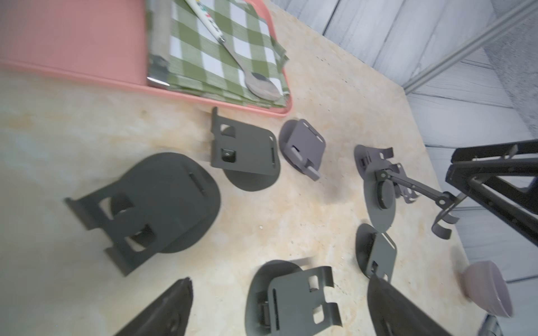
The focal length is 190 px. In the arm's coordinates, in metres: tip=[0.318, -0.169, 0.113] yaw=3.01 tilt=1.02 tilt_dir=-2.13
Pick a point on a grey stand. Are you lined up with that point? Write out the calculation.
Grey stand: pixel (243, 146)
Going straight down, the gripper lands at: (214, 277)
Offset right in the picture ~ 0.011 m
Offset up in the picture ~ 0.123 m
Picture right, in the arm's axes = (cos(yaw), sin(yaw)) = (cos(3.01), sin(3.01)) = (-0.991, 0.131)
Picture up, in the arm's axes = (-sin(yaw), cos(yaw)) = (-0.131, -0.991)
Move = offset right * picture right + offset up * picture up = 0.011 * (-0.991, 0.131) + 0.123 * (-0.131, -0.991) = (-0.027, -0.120) m
Goal = tip + move = (0.318, -0.169) + (-0.027, -0.120) = (0.291, -0.289) m
Distance to move = sqrt((-0.027)**2 + (-0.120)**2) = 0.123 m
Lined up (within 0.02 m)? 0.123 >= 0.02, so no
